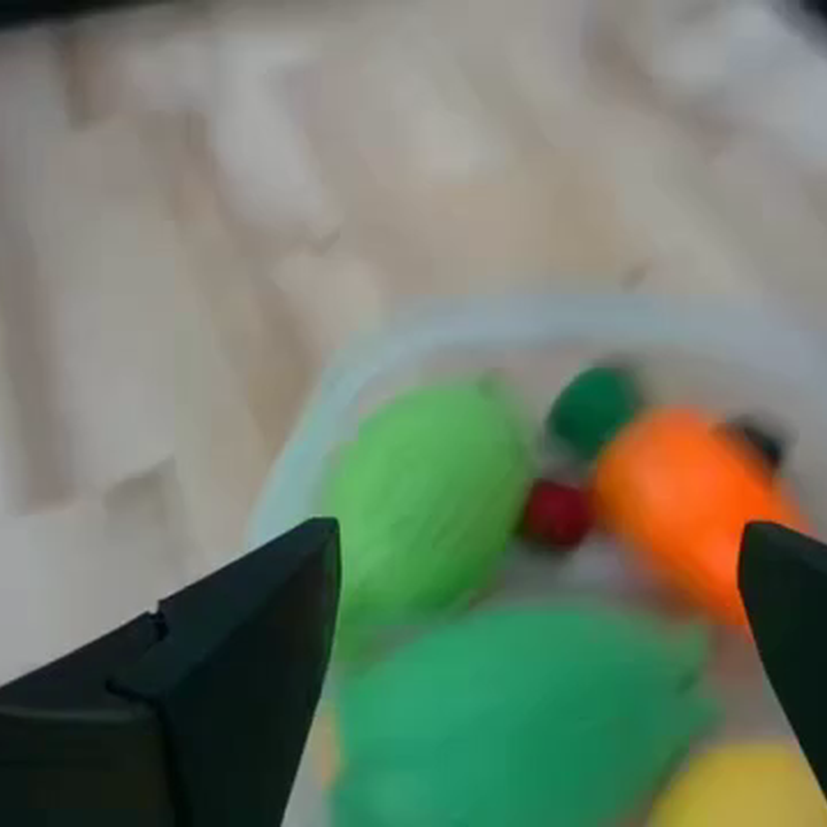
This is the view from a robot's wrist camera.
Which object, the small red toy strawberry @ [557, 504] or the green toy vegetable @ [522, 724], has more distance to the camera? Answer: the small red toy strawberry
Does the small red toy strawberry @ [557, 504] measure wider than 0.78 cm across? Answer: yes
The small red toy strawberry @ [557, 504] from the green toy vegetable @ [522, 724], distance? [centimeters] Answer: 7.4 cm
